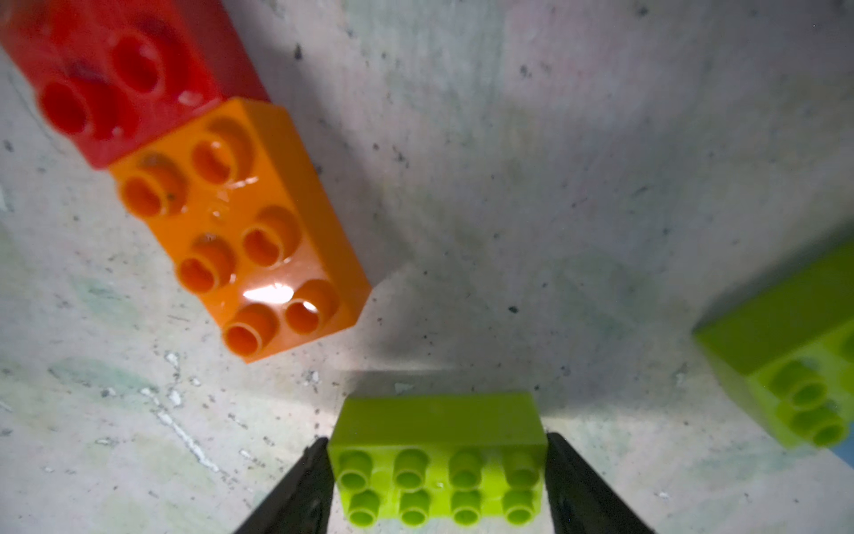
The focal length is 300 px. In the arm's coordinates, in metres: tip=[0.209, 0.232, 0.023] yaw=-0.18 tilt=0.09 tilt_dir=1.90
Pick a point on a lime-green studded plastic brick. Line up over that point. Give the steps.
Lime-green studded plastic brick: at (440, 444)
Spot straight below the gripper: (432, 446)
Gap right in the image ≈ 0.003 m
Gap up in the image ≈ 0.009 m
Image right, in the arm's axes = (cos(yaw), sin(yaw)) = (cos(-0.18), sin(-0.18)) = (0.984, -0.179)
Image up, in the arm's axes = (-sin(yaw), cos(yaw)) = (0.179, 0.984)
Move = gap right * image right + gap up * image up = 0.003 * (0.984, -0.179) + 0.009 * (0.179, 0.984) = (0.005, 0.008) m
Goal = tip + move = (0.209, 0.232) + (0.005, 0.008) = (0.214, 0.240) m
Distance to move = sqrt(0.005^2 + 0.008^2) = 0.009 m
Lined up before moving (within 0.02 m)? 0.009 < 0.02, so yes
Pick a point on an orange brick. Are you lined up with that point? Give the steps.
Orange brick: at (239, 232)
Spot straight below the gripper: (432, 446)
Gap right in the image ≈ -0.041 m
Gap up in the image ≈ 0.066 m
Image right, in the arm's axes = (cos(yaw), sin(yaw)) = (cos(-0.18), sin(-0.18)) = (0.984, -0.179)
Image up, in the arm's axes = (-sin(yaw), cos(yaw)) = (0.179, 0.984)
Move = gap right * image right + gap up * image up = -0.041 * (0.984, -0.179) + 0.066 * (0.179, 0.984) = (-0.029, 0.072) m
Goal = tip + move = (0.209, 0.232) + (-0.029, 0.072) = (0.180, 0.304) m
Distance to move = sqrt((-0.029)^2 + 0.072^2) = 0.078 m
Lined up (within 0.02 m)? 0.078 >= 0.02, so no
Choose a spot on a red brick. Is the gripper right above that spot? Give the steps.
Red brick: at (115, 70)
Spot straight below the gripper: (432, 446)
Gap right in the image ≈ -0.054 m
Gap up in the image ≈ 0.093 m
Image right, in the arm's axes = (cos(yaw), sin(yaw)) = (cos(-0.18), sin(-0.18)) = (0.984, -0.179)
Image up, in the arm's axes = (-sin(yaw), cos(yaw)) = (0.179, 0.984)
Move = gap right * image right + gap up * image up = -0.054 * (0.984, -0.179) + 0.093 * (0.179, 0.984) = (-0.036, 0.101) m
Goal = tip + move = (0.209, 0.232) + (-0.036, 0.101) = (0.173, 0.333) m
Distance to move = sqrt((-0.036)^2 + 0.101^2) = 0.107 m
Lined up (within 0.02 m)? 0.107 >= 0.02, so no
